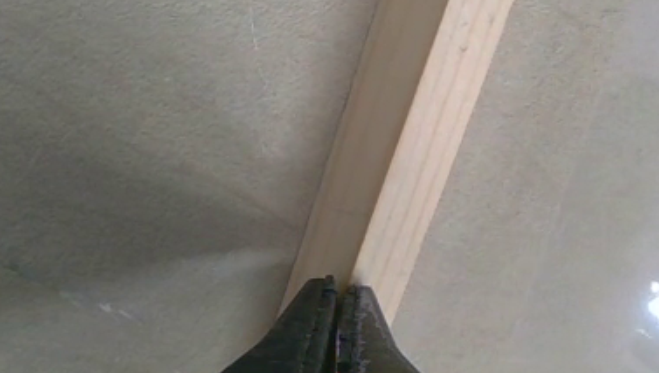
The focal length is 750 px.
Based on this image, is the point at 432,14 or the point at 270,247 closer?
the point at 432,14

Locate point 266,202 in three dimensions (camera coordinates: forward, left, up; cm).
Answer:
(15.4, 1.2, -0.3)

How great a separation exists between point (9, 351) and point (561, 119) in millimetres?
132

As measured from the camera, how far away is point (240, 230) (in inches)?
6.06

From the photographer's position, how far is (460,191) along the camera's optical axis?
17.8 centimetres

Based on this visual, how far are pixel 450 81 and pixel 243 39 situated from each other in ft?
0.125

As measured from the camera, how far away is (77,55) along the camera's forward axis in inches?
4.83

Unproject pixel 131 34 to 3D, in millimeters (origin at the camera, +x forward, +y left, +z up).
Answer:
(125, 32, 25)

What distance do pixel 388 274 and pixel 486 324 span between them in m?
0.066

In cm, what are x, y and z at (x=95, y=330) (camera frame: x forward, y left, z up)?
(14.9, 4.5, -2.8)

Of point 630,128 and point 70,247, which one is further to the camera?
point 630,128

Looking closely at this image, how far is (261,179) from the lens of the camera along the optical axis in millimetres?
150

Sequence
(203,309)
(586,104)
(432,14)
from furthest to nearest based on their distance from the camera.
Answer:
(586,104)
(203,309)
(432,14)

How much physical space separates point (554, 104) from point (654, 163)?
50mm

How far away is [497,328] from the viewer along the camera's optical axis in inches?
8.25

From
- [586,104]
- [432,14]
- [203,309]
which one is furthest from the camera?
[586,104]

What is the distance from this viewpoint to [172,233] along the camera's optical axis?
14.7cm

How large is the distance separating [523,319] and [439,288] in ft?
0.127

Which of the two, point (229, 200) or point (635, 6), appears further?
point (635, 6)

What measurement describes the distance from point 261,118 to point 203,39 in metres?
0.020

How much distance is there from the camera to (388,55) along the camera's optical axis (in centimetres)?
14.0

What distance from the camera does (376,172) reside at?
0.467ft

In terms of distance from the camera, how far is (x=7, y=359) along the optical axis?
143 millimetres
